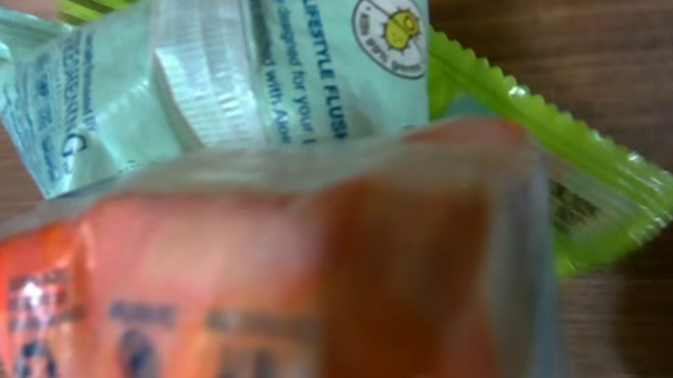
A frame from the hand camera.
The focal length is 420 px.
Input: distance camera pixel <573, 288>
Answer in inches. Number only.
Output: 5.0
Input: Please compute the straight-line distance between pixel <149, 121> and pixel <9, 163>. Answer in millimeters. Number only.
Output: 94
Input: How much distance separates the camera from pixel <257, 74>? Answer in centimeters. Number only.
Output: 7.1
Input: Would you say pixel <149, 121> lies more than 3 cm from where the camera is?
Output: Yes
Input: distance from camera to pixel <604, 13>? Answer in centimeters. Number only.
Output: 10.0
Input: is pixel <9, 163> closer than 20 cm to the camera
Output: Yes
